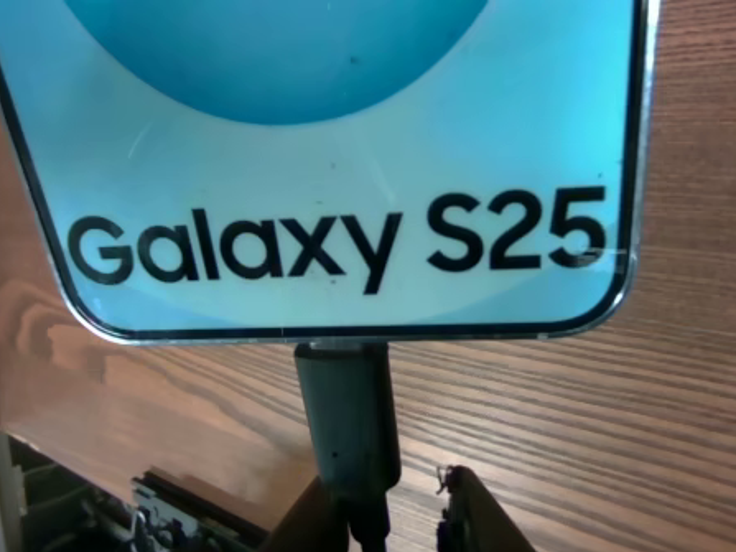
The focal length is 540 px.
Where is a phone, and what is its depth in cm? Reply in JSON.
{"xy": [328, 170], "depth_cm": 5.9}
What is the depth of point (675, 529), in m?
0.272
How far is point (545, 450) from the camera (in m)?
0.305
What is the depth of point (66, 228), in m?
0.065
